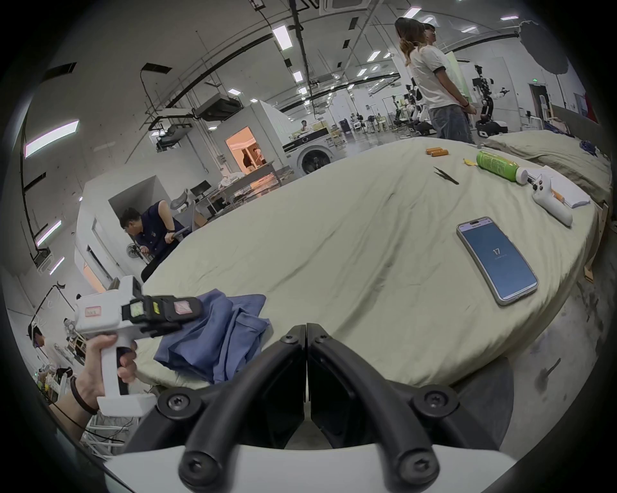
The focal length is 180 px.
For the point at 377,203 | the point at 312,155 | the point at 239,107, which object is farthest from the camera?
the point at 239,107

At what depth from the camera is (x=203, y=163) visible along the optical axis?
227.82 inches

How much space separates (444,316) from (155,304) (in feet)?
1.21

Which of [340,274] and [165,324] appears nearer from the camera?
[165,324]

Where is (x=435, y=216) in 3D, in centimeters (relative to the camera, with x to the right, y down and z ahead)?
(23.9, -5.8, 28.7)

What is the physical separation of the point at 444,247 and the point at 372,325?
0.16 m

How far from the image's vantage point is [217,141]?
597.1 cm

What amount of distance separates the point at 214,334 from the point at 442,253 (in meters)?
0.34

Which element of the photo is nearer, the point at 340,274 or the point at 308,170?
the point at 340,274

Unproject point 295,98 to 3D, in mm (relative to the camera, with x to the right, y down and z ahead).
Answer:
(-622, -6739, 6511)

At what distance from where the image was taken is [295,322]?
254mm

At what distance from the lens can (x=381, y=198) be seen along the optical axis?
0.43m

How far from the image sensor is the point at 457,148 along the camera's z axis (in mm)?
520

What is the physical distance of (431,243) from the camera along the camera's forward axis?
0.25 meters

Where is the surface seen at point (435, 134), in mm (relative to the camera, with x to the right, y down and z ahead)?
(3108, -2765, 3223)

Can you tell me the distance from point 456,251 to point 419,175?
0.34m

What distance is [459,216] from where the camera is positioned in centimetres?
25.4

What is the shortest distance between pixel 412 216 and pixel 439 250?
0.11m

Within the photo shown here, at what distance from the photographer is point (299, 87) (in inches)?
243.75

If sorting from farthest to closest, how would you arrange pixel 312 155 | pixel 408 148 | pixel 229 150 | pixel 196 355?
1. pixel 229 150
2. pixel 312 155
3. pixel 408 148
4. pixel 196 355

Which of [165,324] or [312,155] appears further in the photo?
[312,155]

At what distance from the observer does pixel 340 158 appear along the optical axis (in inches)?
79.86

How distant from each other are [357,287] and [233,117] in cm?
785.6
